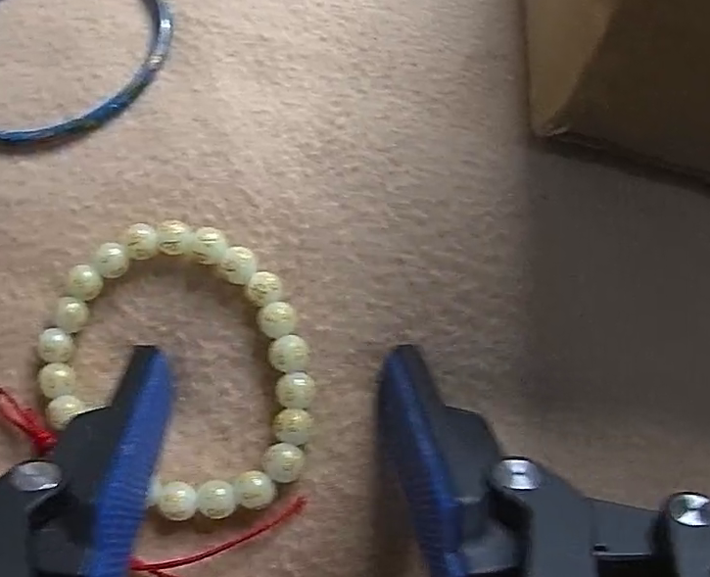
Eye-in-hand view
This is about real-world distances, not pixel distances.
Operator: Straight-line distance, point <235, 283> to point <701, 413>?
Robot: 116 mm.
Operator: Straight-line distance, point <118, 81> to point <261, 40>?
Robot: 40 mm.
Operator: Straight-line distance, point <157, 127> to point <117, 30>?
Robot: 38 mm.
